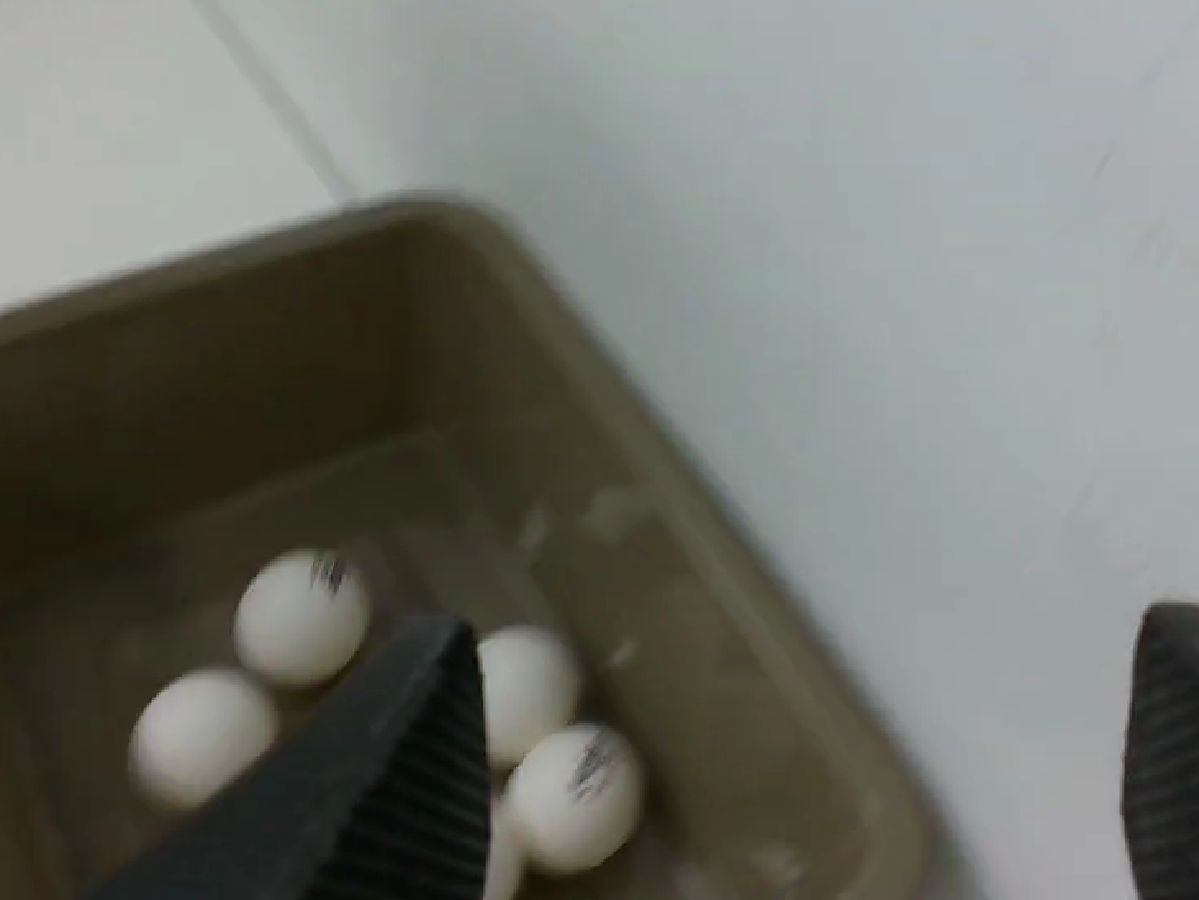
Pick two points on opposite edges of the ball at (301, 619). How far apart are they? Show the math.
Actual span ≈ 4.4 cm
Edge pixels: (270, 683), (334, 554)
Span in the image = sqrt((334 - 270)^2 + (683 - 554)^2) = 144 px
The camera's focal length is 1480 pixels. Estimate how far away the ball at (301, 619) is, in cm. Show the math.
Distance from the camera = focal length * actual span / span in the image = 1480 * 4.4 / 144 = 45.2 cm
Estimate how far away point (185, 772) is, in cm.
43.4
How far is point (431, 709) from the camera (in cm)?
9.9
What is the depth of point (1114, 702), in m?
0.330
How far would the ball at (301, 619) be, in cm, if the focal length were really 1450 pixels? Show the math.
Distance from the camera = focal length * actual span / span in the image = 1450 * 4.4 / 144 = 44.3 cm
